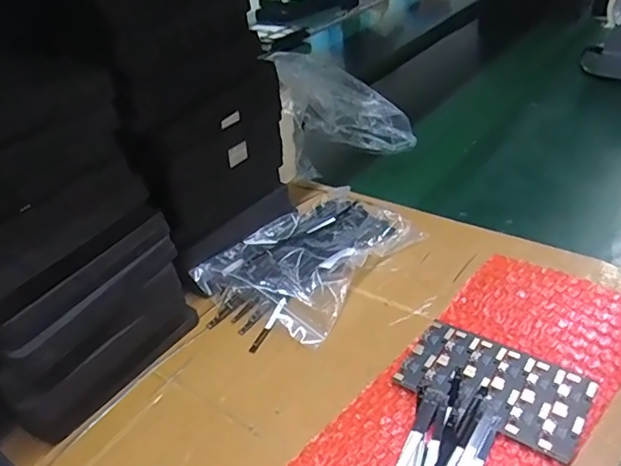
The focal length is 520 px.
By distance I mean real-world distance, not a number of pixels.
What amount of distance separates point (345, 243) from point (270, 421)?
0.197 m

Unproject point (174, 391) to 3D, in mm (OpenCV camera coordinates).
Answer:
(-114, 133, 438)

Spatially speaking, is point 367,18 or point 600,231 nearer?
point 600,231

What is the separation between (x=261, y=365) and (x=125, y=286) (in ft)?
0.435

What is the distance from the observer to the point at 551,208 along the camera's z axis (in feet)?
2.081

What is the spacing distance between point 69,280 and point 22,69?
0.609 ft

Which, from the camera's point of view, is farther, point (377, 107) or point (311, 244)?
point (377, 107)

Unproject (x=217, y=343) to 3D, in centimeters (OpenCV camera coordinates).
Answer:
(-8.6, 10.1, 47.9)

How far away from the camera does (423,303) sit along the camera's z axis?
49.5cm

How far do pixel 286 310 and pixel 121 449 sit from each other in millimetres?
173

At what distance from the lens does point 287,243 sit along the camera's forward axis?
55.2cm

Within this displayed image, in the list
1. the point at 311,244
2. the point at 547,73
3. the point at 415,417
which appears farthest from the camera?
the point at 547,73

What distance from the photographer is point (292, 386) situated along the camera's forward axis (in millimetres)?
426

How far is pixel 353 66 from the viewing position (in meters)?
1.800

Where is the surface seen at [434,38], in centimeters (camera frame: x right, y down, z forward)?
(40.8, -64.3, 171.9)

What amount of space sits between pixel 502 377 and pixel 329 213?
0.271 m

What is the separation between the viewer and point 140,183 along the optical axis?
41.7 centimetres

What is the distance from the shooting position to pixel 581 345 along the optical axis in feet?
1.364

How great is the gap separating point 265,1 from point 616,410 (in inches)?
62.77

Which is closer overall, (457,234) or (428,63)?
(457,234)

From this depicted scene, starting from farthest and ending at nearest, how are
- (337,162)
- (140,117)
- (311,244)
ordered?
1. (337,162)
2. (311,244)
3. (140,117)

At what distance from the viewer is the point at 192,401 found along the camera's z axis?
1.406 feet

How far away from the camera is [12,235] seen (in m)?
0.331
